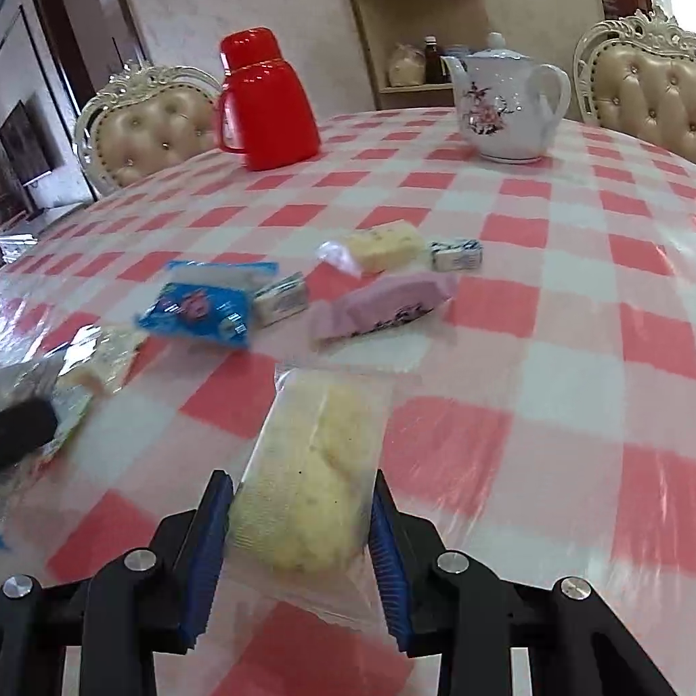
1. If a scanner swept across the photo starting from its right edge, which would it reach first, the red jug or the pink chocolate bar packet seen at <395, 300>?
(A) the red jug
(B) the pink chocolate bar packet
B
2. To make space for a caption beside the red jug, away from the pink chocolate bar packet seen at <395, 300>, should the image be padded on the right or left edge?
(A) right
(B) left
B
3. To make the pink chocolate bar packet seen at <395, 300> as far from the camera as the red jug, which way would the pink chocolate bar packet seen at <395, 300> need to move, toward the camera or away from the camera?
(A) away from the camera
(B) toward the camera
A
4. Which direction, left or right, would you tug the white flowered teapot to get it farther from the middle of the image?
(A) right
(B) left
A
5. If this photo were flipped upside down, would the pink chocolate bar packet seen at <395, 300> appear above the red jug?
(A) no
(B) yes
B
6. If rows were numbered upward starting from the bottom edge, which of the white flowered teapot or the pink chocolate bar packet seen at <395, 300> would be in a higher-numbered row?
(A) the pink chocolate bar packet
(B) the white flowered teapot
B
